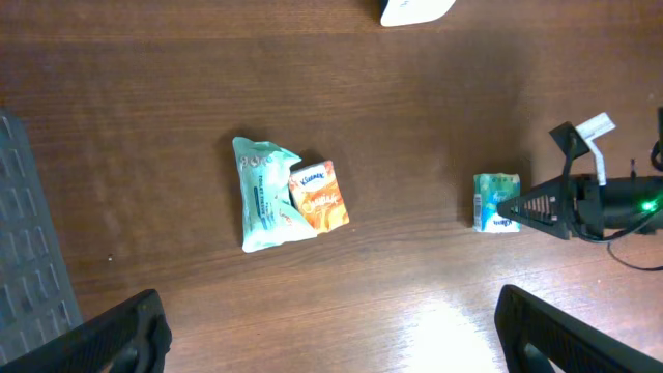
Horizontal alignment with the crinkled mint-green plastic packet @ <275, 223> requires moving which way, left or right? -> left
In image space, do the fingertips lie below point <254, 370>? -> no
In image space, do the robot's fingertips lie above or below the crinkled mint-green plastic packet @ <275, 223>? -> below
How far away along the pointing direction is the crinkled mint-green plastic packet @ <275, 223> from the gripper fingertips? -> about 23.1 centimetres
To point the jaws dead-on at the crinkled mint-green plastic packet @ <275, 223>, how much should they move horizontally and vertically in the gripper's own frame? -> left: 6.1 centimetres, down: 11.9 centimetres
